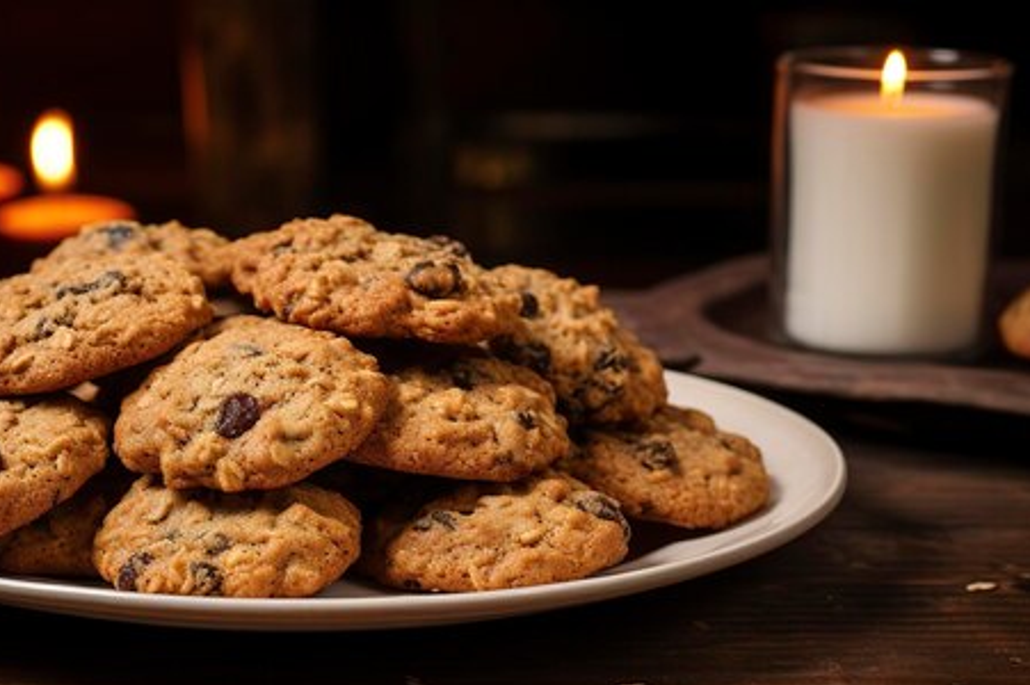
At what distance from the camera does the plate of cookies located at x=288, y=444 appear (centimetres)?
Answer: About 63.8 centimetres
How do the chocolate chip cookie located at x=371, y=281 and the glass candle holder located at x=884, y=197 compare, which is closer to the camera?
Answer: The chocolate chip cookie
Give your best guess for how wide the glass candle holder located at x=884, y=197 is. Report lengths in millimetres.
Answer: About 71 millimetres
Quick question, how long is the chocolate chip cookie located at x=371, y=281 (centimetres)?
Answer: About 7.2 centimetres
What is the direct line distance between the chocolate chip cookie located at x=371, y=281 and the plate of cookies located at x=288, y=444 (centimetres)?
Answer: About 5.6 centimetres
